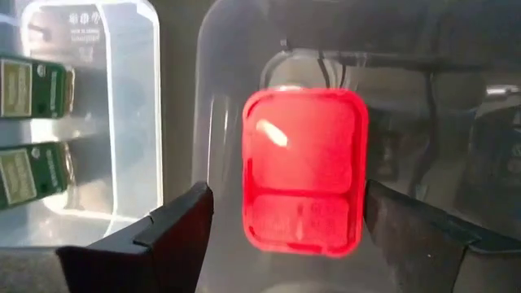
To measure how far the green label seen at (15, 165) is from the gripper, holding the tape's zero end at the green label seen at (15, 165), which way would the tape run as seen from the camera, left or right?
right

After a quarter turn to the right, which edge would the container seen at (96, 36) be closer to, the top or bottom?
top

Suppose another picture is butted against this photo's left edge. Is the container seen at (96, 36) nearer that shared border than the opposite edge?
yes

